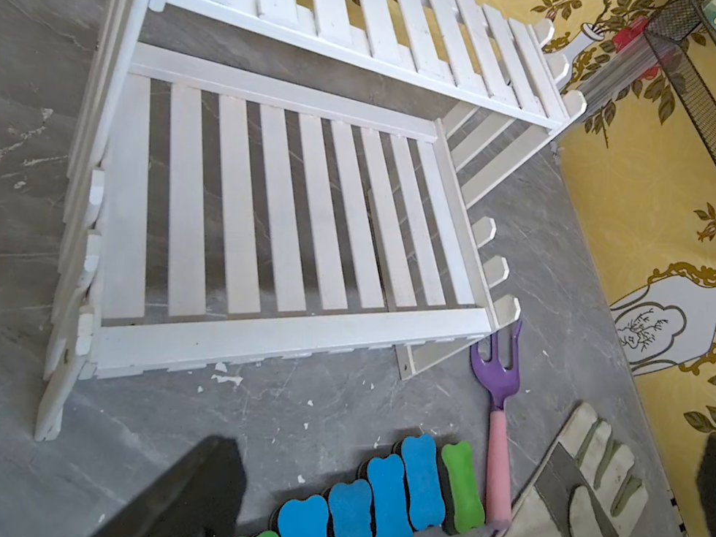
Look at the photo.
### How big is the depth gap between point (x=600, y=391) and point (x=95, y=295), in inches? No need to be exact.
15

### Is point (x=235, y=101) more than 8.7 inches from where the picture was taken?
yes

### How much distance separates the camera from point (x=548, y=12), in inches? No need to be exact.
28

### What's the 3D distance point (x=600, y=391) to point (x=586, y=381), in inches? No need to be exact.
1

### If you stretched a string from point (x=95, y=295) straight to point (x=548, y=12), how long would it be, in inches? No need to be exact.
29

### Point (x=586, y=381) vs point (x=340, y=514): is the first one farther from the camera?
yes

